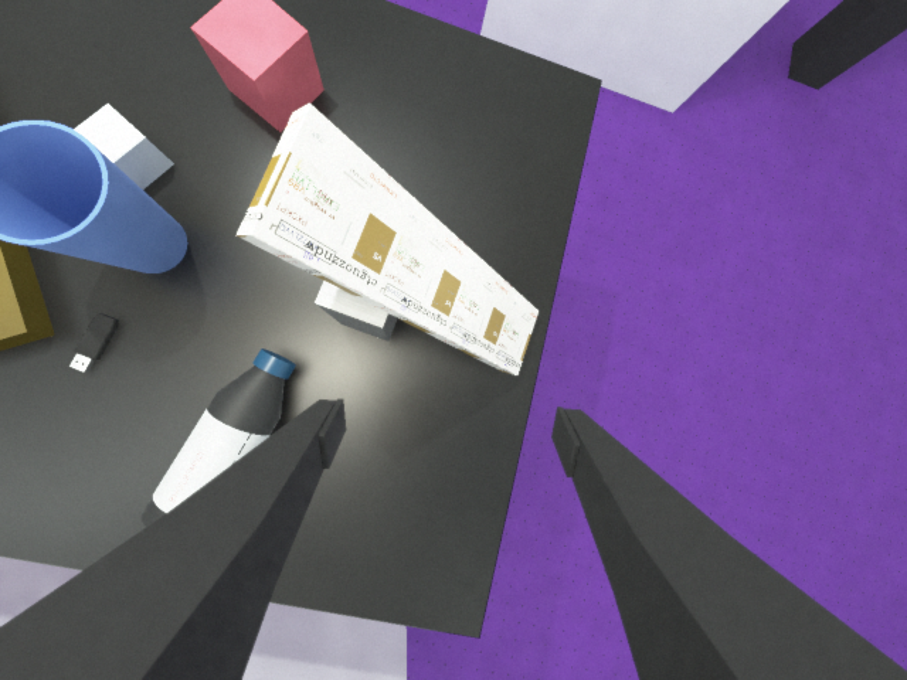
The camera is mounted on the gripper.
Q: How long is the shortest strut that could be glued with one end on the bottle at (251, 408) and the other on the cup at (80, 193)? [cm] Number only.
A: 11.0
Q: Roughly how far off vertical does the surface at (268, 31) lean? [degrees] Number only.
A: 90
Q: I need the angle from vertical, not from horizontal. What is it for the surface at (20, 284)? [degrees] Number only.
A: 1
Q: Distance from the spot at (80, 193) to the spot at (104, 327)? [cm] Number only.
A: 10.5
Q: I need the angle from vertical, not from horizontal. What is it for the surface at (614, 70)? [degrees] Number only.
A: 0
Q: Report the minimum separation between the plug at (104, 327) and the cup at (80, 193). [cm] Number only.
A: 4.4
